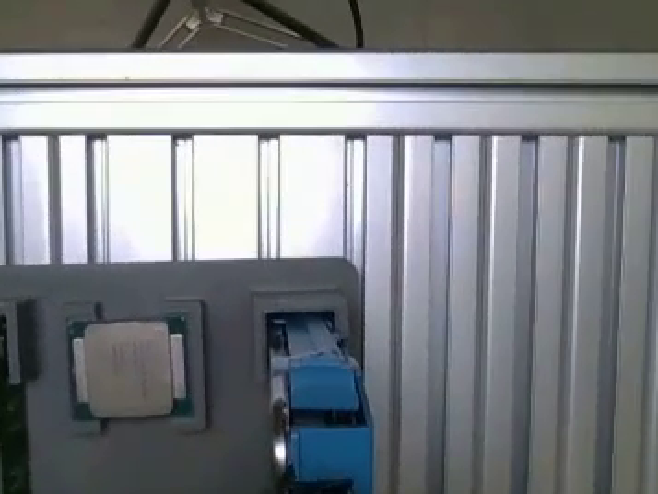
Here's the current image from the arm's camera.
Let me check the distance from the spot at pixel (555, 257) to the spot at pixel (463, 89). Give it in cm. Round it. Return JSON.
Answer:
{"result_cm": 9}
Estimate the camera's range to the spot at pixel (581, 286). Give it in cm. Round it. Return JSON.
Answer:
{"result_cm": 35}
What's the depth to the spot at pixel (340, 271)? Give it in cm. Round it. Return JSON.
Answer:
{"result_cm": 33}
